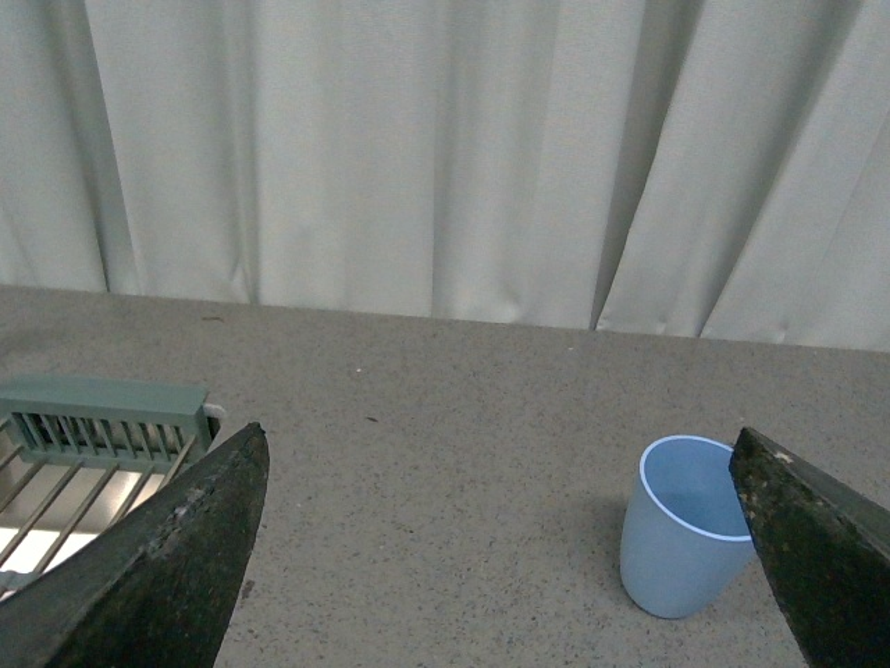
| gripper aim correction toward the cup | Right: 124mm and down: 181mm. |
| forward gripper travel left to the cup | 129mm. |
